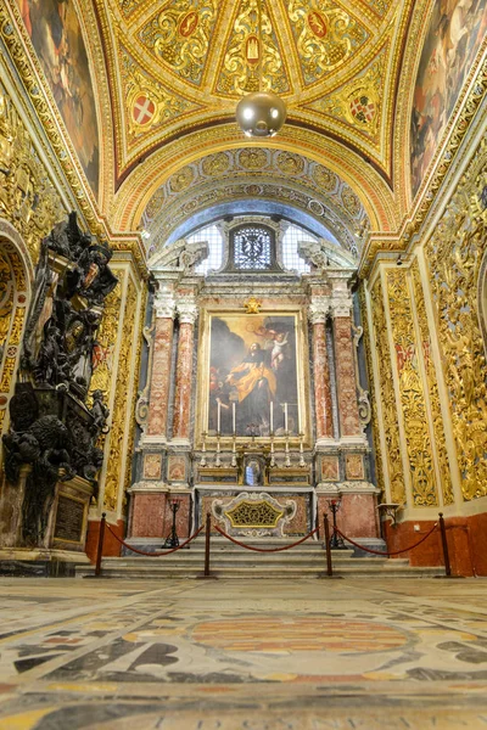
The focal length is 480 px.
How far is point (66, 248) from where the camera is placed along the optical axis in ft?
23.0

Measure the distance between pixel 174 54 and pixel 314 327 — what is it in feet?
22.3

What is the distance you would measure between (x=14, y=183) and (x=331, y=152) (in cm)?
765

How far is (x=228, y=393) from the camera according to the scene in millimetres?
11117

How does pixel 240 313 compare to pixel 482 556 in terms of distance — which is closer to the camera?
pixel 482 556

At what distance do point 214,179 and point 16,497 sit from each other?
9.57 m

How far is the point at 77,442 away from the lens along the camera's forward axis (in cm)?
678

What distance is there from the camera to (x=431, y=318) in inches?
337

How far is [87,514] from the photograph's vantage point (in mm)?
7547

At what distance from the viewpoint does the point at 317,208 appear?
12711 mm

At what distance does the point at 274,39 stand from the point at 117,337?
743 cm

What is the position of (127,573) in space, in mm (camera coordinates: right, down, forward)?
(-1407, 2527, 5828)

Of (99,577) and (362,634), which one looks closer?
(362,634)

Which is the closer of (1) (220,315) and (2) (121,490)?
(2) (121,490)

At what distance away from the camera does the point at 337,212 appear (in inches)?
479

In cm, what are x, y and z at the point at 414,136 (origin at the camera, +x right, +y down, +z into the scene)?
(342, -456, 962)

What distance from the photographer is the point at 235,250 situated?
1309 cm

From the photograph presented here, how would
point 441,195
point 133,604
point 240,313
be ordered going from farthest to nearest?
1. point 240,313
2. point 441,195
3. point 133,604

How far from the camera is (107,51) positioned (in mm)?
9672

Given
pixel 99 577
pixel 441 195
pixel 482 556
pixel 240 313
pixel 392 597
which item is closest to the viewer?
pixel 392 597

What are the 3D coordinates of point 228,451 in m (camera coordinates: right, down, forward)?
(-0.33, 1.89, 10.45)

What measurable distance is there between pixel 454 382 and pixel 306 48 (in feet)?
26.4

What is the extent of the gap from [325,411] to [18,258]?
683cm
